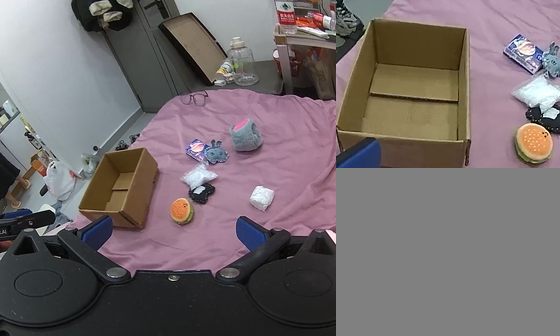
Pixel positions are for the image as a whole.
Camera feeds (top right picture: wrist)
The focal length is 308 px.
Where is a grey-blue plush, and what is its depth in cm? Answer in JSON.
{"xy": [554, 61], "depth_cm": 55.0}
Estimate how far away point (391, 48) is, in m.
0.48
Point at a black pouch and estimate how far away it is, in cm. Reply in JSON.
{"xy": [548, 114], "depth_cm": 46.4}
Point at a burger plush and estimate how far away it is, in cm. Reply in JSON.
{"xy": [534, 144], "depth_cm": 41.1}
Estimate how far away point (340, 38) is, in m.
1.18
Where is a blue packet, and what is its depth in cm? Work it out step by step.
Position in the image: (524, 53)
Edges: (510, 42), (541, 66)
Size in pixels = √((541 − 510)² + (66 − 42)²) = 39 px
Actual size ≈ 7.2 cm
Distance = focal length × actual size / size in pixels = 308 × 7.2 / 39 = 56.9 cm
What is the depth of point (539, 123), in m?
0.47
